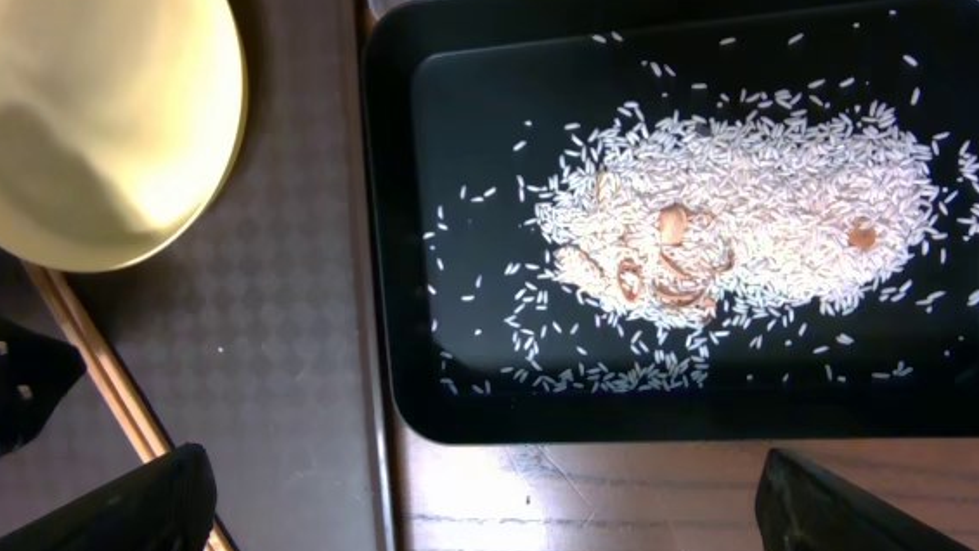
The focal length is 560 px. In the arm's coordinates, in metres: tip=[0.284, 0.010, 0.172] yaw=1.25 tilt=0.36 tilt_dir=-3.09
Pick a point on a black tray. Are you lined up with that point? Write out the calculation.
Black tray: at (486, 61)
Where the gripper would land: (530, 326)
Error right in the picture ≈ -0.023 m
Error up in the picture ≈ 0.125 m
Picture right, in the arm's axes = (cos(yaw), sin(yaw)) = (cos(1.25), sin(1.25)) = (0.315, 0.949)
Picture up, in the arm's axes = (-sin(yaw), cos(yaw)) = (-0.949, 0.315)
Move = error right * picture right + error up * picture up = -0.023 * (0.315, 0.949) + 0.125 * (-0.949, 0.315) = (-0.126, 0.018) m
Goal = tip + move = (0.284, 0.010) + (-0.126, 0.018) = (0.158, 0.028) m
Distance to move = sqrt((-0.126)^2 + 0.018^2) = 0.127 m
Lined up (within 0.02 m)? 0.127 >= 0.02, so no
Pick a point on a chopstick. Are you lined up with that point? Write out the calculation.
Chopstick: at (139, 423)
Where the gripper would land: (530, 326)
Error right in the picture ≈ -0.217 m
Error up in the picture ≈ -0.061 m
Picture right, in the arm's axes = (cos(yaw), sin(yaw)) = (cos(1.25), sin(1.25)) = (0.315, 0.949)
Picture up, in the arm's axes = (-sin(yaw), cos(yaw)) = (-0.949, 0.315)
Move = error right * picture right + error up * picture up = -0.217 * (0.315, 0.949) + (-0.061) * (-0.949, 0.315) = (-0.010, -0.225) m
Goal = tip + move = (0.284, 0.010) + (-0.010, -0.225) = (0.274, -0.215) m
Distance to move = sqrt((-0.010)^2 + (-0.225)^2) = 0.225 m
Lined up (within 0.02 m)? 0.225 >= 0.02, so no
